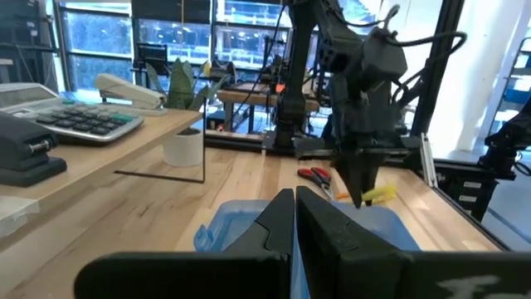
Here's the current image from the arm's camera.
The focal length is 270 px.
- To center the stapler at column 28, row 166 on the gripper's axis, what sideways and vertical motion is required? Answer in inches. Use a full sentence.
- It's 7.4 in to the left and 0.8 in down in the gripper's frame.
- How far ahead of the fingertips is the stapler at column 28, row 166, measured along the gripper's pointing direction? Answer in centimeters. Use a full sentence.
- The axial distance from the jaws to the stapler at column 28, row 166 is 8.3 cm.
